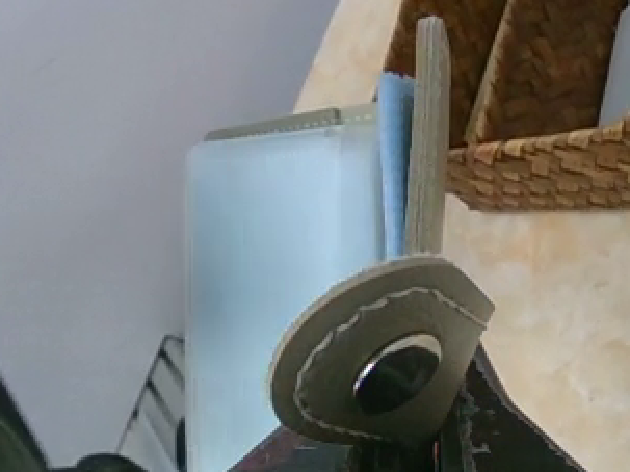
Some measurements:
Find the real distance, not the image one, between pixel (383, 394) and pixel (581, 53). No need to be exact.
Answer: It's about 0.34 meters.
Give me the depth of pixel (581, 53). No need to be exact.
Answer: 0.40 meters, roughly.
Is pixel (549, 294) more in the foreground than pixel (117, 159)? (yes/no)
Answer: Yes.
